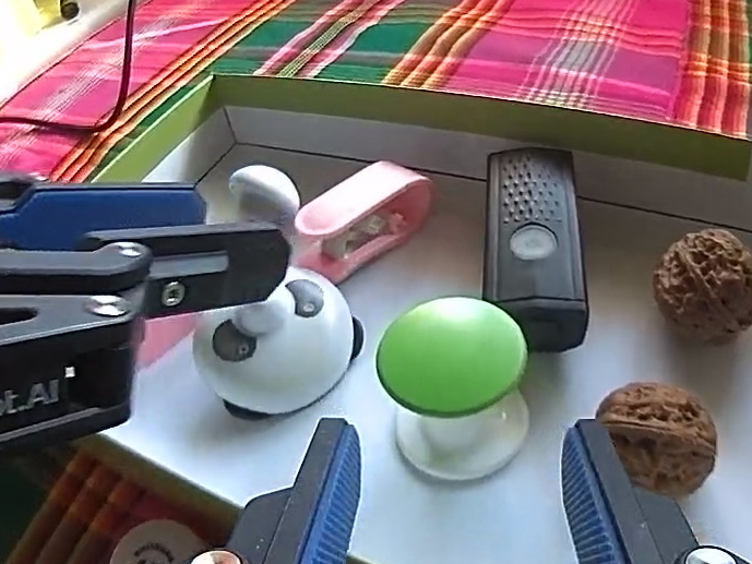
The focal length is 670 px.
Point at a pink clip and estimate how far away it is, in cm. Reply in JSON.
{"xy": [365, 210], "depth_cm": 19.4}
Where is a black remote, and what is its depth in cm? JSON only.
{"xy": [534, 248], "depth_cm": 17.7}
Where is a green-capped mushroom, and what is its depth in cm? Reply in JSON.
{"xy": [452, 357], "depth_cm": 14.4}
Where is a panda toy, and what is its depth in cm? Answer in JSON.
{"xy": [275, 351], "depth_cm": 17.1}
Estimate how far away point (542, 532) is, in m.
0.14
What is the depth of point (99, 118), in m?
0.31
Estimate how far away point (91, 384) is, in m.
0.09
